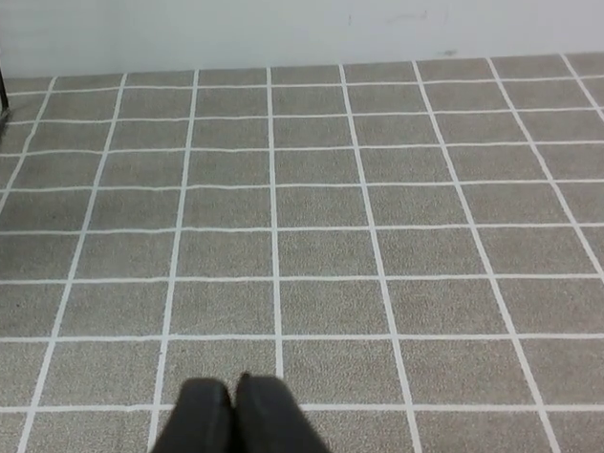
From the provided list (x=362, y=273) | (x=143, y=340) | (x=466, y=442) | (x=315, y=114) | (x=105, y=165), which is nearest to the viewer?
(x=466, y=442)

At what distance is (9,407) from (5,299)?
0.230 ft

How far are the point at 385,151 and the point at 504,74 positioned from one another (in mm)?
131

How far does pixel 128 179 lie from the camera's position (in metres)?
0.476

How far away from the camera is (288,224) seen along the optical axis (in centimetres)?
44.1

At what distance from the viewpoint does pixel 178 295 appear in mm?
390

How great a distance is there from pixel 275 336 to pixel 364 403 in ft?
0.168

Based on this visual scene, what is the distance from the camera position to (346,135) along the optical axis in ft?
1.697

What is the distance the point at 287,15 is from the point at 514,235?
0.231 metres

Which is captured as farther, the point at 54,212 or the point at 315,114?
the point at 315,114

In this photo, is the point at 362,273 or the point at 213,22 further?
the point at 213,22

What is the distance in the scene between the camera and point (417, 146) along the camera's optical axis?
0.506 metres

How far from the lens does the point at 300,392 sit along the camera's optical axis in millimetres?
342

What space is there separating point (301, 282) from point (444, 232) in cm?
8.2

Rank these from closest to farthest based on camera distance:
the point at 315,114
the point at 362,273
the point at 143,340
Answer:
the point at 143,340 < the point at 362,273 < the point at 315,114

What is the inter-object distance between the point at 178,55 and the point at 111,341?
27.6 centimetres

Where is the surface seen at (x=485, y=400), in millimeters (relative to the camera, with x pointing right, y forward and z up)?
(69, 342, -66)

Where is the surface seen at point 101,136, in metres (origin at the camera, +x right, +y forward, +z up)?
(-0.121, 0.517, 0.055)

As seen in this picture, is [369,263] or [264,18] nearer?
[369,263]

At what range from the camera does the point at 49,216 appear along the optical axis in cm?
44.4

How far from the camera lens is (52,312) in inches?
14.95

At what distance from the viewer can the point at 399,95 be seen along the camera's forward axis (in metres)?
0.561

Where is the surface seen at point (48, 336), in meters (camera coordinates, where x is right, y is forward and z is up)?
(-0.109, 0.366, -0.048)
